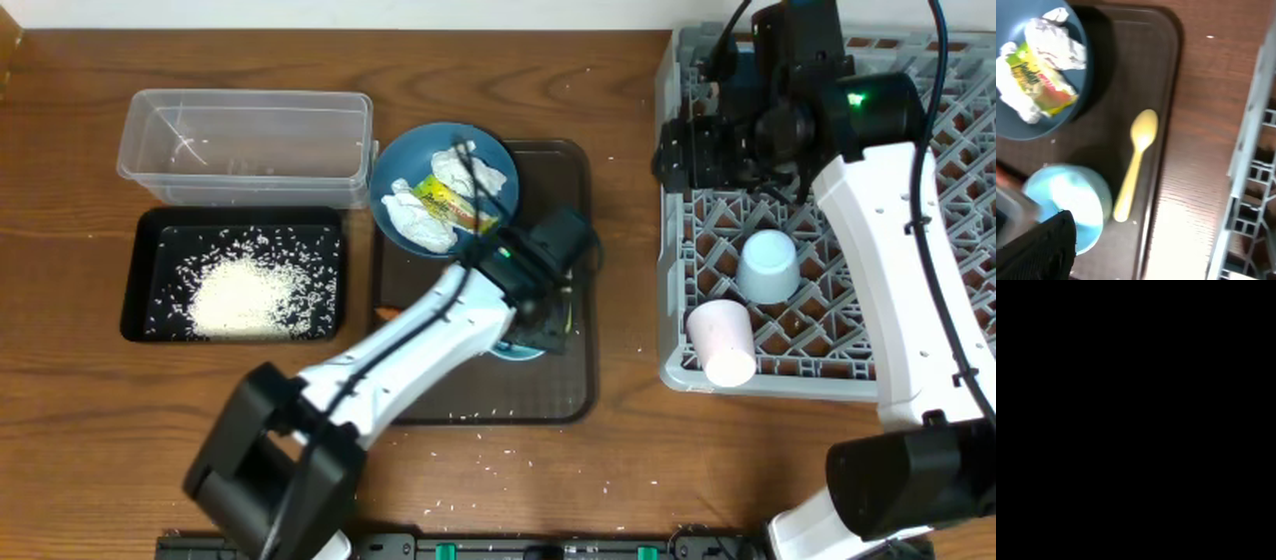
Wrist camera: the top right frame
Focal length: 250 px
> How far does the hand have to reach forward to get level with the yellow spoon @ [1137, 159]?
227 mm
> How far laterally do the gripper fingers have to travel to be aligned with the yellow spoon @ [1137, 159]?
Left: 52 mm
